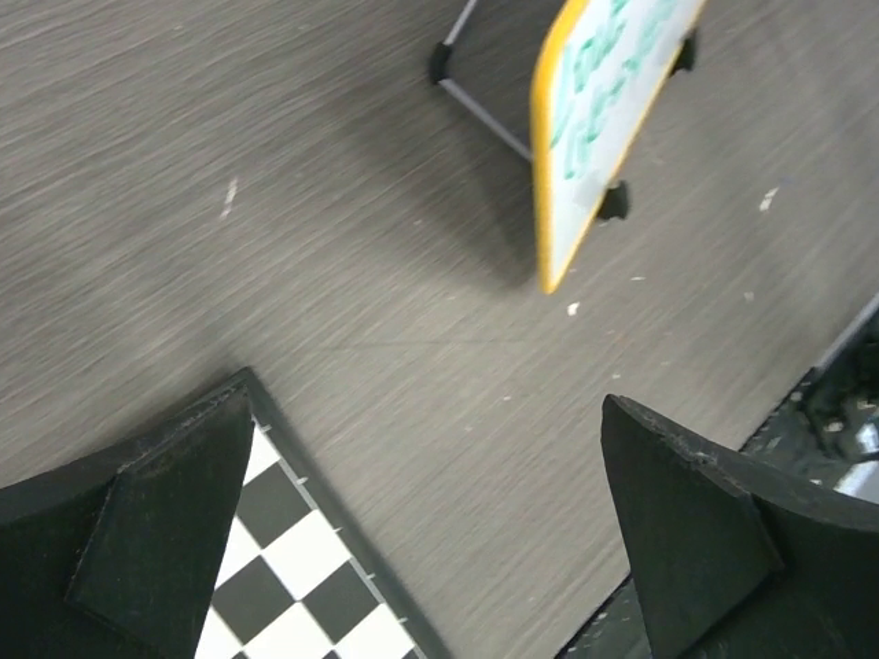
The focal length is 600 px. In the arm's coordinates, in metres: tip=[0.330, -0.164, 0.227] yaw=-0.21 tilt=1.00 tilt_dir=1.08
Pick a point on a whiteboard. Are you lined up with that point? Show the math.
Whiteboard: pixel (611, 47)
Where the gripper would land, going straight down: (283, 388)
Offset right in the image ≈ 0.118 m
Offset up in the image ≈ 0.155 m
Image right, in the arm's axes = (cos(yaw), sin(yaw)) = (cos(-0.21), sin(-0.21)) = (0.978, -0.208)
Image up, in the arm's axes = (-sin(yaw), cos(yaw)) = (0.208, 0.978)
Move = offset right * image right + offset up * image up = 0.118 * (0.978, -0.208) + 0.155 * (0.208, 0.978) = (0.148, 0.127) m
New position = tip + move = (0.330, -0.164) + (0.148, 0.127) = (0.478, -0.037) m
Distance to move = sqrt(0.148^2 + 0.127^2) = 0.195 m
Lined up (within 0.02 m)? 0.195 >= 0.02, so no
